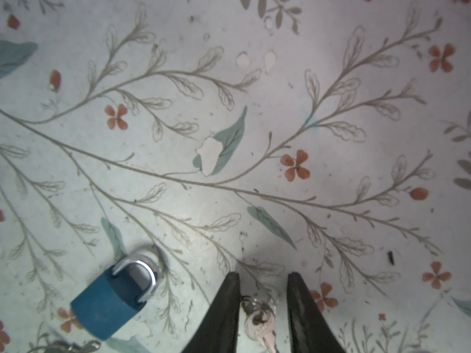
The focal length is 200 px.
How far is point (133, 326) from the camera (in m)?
0.104
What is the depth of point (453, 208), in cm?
9.1
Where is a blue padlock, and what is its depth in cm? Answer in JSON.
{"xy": [113, 299], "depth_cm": 9.1}
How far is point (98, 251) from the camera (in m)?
0.100
